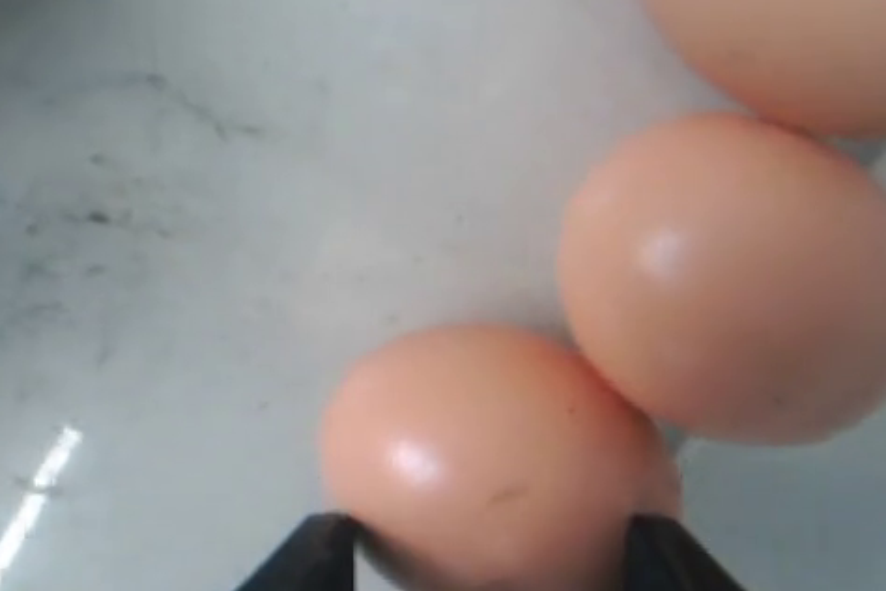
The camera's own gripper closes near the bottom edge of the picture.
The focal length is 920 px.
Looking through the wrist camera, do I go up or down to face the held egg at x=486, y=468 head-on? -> up
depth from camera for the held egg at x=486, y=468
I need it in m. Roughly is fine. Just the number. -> 0.11
